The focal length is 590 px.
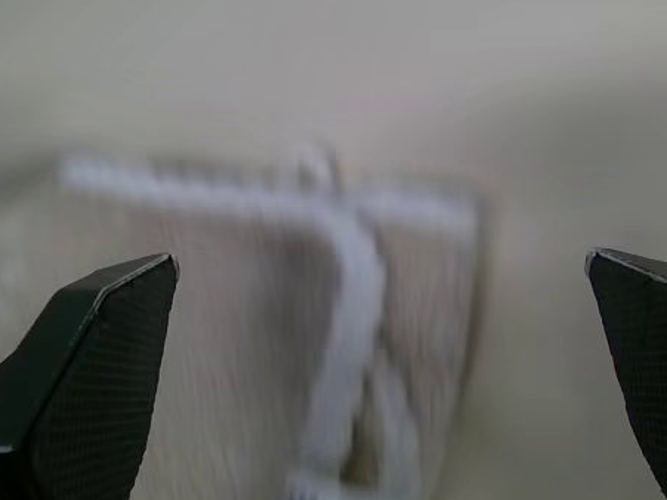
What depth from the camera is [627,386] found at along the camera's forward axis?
8.9 cm

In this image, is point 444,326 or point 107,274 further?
point 444,326

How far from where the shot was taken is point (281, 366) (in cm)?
15.0

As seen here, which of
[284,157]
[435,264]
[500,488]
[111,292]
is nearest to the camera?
[111,292]

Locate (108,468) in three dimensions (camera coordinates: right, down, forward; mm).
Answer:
(-27, 27, 72)

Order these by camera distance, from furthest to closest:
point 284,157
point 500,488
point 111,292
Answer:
1. point 284,157
2. point 500,488
3. point 111,292

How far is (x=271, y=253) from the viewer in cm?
16.8

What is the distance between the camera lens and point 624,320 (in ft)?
0.296

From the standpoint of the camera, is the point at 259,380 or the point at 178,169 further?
the point at 178,169

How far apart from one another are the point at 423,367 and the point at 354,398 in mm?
18

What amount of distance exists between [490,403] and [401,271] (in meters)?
0.039

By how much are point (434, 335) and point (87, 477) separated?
0.087 metres

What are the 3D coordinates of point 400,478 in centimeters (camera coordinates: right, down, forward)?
(1.4, 4.9, 12.7)

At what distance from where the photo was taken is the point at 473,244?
0.143 metres

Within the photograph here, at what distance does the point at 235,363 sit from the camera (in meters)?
0.156

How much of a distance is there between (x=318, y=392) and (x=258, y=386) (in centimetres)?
1.8

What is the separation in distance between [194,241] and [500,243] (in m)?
0.095

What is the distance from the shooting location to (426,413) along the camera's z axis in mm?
130

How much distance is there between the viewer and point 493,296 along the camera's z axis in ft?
0.442

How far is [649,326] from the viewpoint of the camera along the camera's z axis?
8.3cm

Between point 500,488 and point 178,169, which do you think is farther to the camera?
point 178,169

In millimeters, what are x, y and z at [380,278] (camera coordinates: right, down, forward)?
(12, 7, 149)
